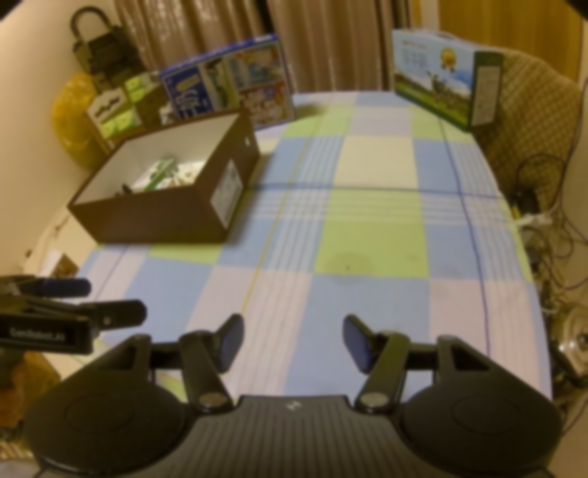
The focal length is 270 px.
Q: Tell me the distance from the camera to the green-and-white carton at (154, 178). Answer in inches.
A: 20.6
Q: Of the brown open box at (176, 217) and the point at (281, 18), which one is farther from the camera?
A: point at (281, 18)
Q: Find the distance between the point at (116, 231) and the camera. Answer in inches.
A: 17.5
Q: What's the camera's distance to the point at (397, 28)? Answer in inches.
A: 39.5
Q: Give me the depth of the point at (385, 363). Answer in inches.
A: 2.9
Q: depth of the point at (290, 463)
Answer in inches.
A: 1.5
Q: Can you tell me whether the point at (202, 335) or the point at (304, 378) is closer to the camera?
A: point at (202, 335)
